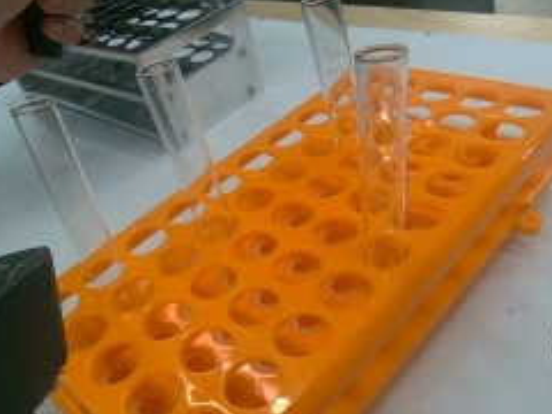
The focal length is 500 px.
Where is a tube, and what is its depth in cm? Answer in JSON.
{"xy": [382, 58], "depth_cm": 14.3}
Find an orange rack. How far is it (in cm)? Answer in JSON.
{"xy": [244, 339], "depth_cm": 16.4}
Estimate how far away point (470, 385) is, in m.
0.191
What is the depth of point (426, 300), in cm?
19.2
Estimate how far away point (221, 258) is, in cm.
19.5
